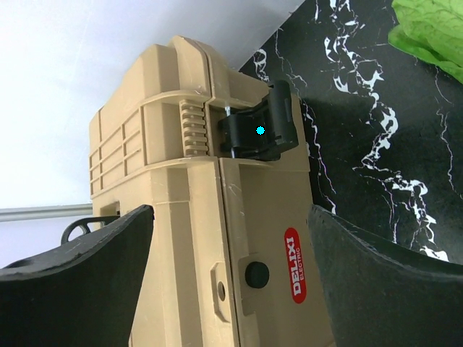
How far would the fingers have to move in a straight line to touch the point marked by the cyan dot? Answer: The separation between the fingertips and the point marked by the cyan dot measures 0.126 m.
